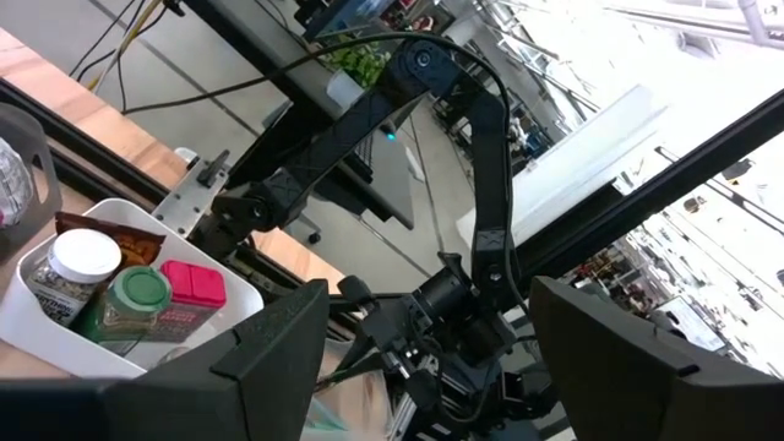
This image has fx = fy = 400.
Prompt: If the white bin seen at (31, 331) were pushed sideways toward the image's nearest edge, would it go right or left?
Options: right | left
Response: left

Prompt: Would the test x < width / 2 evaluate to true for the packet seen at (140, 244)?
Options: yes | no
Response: yes

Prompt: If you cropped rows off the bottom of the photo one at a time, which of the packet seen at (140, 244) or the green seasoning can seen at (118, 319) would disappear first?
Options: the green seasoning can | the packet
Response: the green seasoning can

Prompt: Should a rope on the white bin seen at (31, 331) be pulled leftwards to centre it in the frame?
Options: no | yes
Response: no

